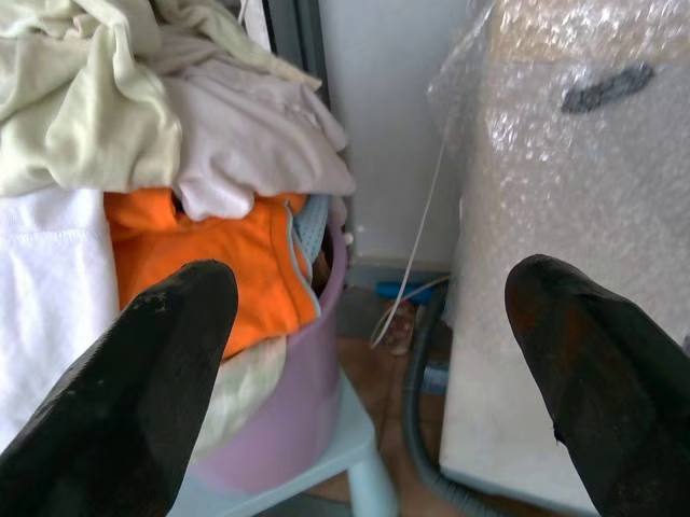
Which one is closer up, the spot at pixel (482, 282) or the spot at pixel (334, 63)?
The spot at pixel (482, 282).

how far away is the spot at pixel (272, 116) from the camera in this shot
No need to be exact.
343 mm.

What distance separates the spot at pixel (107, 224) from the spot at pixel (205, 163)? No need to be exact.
73 mm.

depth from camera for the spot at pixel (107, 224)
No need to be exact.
279 mm.

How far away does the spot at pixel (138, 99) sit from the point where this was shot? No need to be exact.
254 mm.

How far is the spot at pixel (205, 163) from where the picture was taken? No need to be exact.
286 mm.

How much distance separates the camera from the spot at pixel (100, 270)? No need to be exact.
275 mm.

